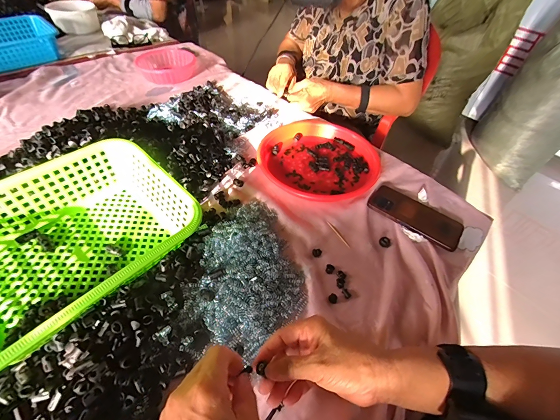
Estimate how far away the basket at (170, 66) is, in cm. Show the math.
Edges: (135, 66), (196, 57)
Actual size: about 18.9 cm
Apparent size = sqrt((196 - 135)^2 + (66 - 57)^2) = 62 px
Focal length: about 280 px
Distance = focal length * actual size / apparent size = 280 * 18.9 / 62 = 85.4 cm
